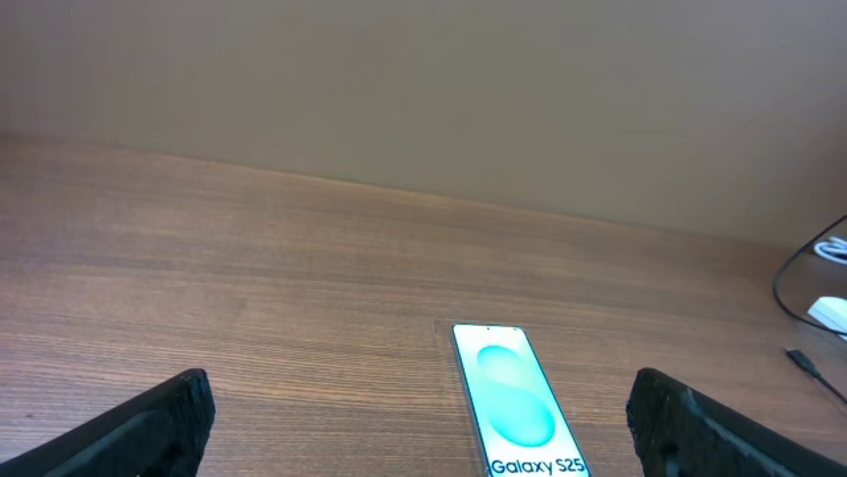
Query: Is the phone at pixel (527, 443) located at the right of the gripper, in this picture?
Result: yes
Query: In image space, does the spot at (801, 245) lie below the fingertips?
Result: no
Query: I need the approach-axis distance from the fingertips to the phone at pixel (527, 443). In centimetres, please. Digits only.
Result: 13.3
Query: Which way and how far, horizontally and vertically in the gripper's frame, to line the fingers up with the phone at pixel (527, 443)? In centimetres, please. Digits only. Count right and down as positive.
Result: [7.2, 18.5]
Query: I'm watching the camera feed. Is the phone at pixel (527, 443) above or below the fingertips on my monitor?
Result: below
